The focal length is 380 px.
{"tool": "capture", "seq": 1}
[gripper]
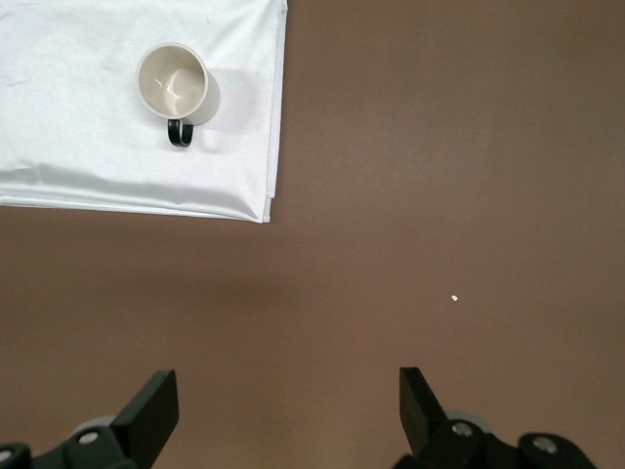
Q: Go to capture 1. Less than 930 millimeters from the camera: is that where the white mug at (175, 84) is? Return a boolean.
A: True
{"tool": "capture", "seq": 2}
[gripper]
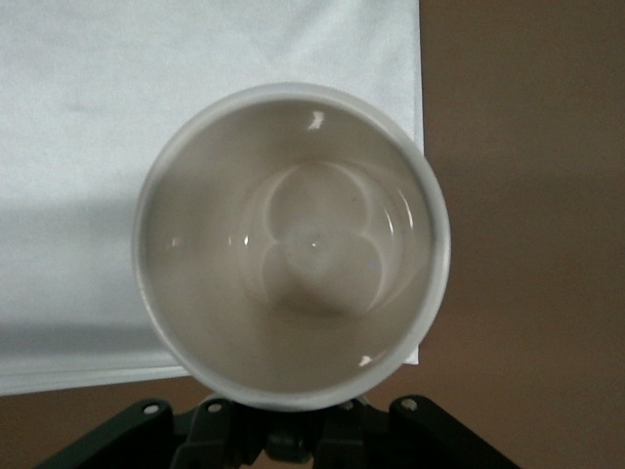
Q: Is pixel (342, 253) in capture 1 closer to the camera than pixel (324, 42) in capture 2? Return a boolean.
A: False
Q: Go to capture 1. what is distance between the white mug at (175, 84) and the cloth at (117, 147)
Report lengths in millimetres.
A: 130
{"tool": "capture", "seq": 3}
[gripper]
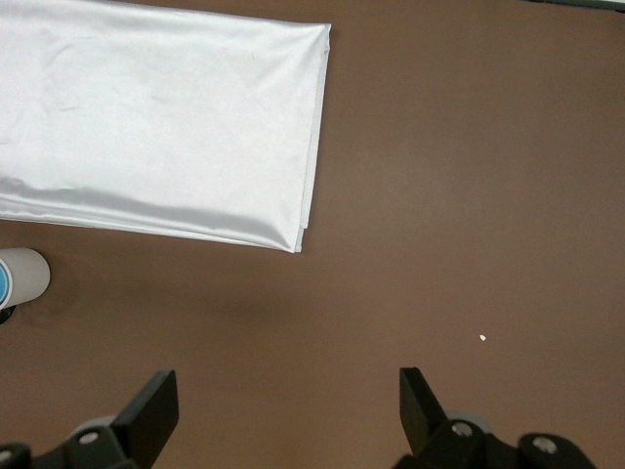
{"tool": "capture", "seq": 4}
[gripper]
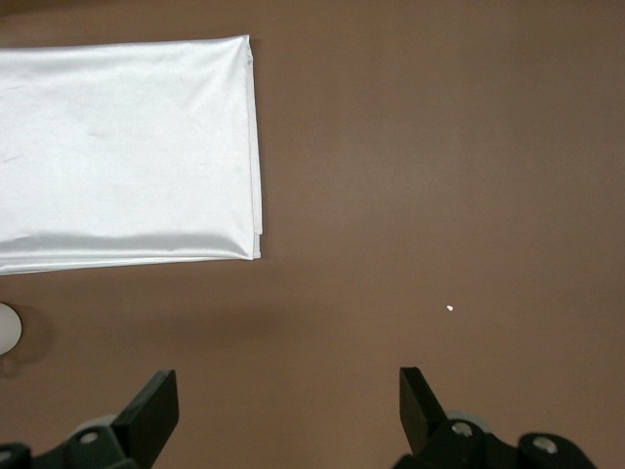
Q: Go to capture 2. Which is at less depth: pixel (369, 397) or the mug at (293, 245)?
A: mug at (293, 245)
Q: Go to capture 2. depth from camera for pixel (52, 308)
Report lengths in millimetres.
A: 286
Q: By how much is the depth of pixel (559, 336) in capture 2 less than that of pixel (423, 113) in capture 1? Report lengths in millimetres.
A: 226
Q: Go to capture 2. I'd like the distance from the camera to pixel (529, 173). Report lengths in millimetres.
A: 323
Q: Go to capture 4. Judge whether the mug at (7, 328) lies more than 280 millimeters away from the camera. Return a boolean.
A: True
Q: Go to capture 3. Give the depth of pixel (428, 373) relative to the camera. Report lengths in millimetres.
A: 600
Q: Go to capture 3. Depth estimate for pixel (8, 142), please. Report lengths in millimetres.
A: 596
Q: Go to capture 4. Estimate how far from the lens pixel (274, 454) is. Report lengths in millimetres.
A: 624
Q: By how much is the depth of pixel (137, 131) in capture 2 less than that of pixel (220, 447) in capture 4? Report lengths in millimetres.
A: 341
